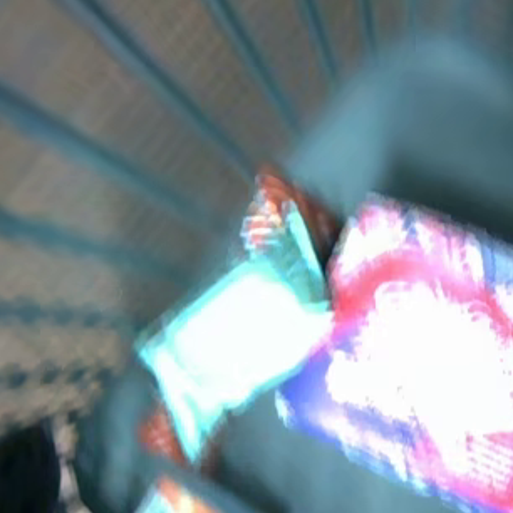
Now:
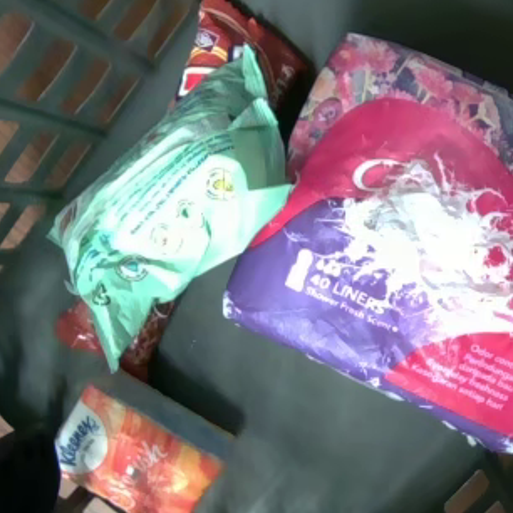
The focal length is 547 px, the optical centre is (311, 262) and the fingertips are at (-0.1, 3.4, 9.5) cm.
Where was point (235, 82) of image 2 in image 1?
[289, 241]
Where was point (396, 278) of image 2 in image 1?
[412, 385]
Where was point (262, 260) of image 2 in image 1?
[308, 371]
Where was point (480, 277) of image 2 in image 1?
[478, 381]
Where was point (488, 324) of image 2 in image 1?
[487, 420]
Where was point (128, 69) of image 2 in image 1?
[202, 228]
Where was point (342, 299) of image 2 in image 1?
[372, 402]
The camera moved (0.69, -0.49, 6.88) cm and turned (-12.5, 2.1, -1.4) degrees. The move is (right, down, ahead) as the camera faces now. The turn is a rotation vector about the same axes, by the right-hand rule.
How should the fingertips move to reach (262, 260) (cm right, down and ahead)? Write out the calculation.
Same point in image 1: (308, 371)
Lens distortion: small
With the camera's turn undone = (308, 371) rotated by (12.5, -2.1, 1.4) degrees = (287, 250)
Parallax in x = 287 - 262 = 25 px
Pixels from centre = 287 - 311 = -24 px
Depth = (focal length * move right - pixels from centre * move ahead) / parallax = (547 * 0.69 - (-24) * 6.88) / 25 = (377.43 - (-165.12)) / 25 = 542.55 / 25 = 21.7 cm
Right of the camera = (x - centre x) * depth / focal length = (262 - 311) * 21.7 / 547 = -1.9 cm
Down from the camera = (y - centre y) * depth / focal length = (260 - 262) * 21.7 / 547 = -0.1 cm
From the fingertips = (right, down, depth) - fingertips = (-1.9, -0.1, 21.7) - (-0.1, 3.4, 9.5) = (-1.8, -3.5, 12.2) cm
Would the fingertips close on that exact spot? no
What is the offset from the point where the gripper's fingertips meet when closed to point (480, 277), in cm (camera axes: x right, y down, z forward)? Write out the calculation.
Same point in image 1: (478, 381)
Lens distortion: small
With the camera's turn undone = (478, 381) rotated by (12.5, -2.1, 1.4) degrees = (451, 263)
Parallax in x = 451 - 480 = -29 px
Pixels from centre = 451 - 311 = 140 px
Depth = (focal length * move right - pixels from centre * move ahead) / parallax = (547 * 0.69 - 140 * 6.88) / (-29) = (377.43 - 963.2) / (-29) = -585.77 / (-29) = 20.2 cm
Right of the camera = (x - centre x) * depth / focal length = (480 - 311) * 20.2 / 547 = 6.2 cm
Down from the camera = (y - centre y) * depth / focal length = (277 - 262) * 20.2 / 547 = 0.6 cm
From the fingertips = (right, down, depth) - fingertips = (6.2, 0.6, 20.2) - (-0.1, 3.4, 9.5) = (6.3, -2.8, 10.7) cm
Would the fingertips close on that exact spot? no
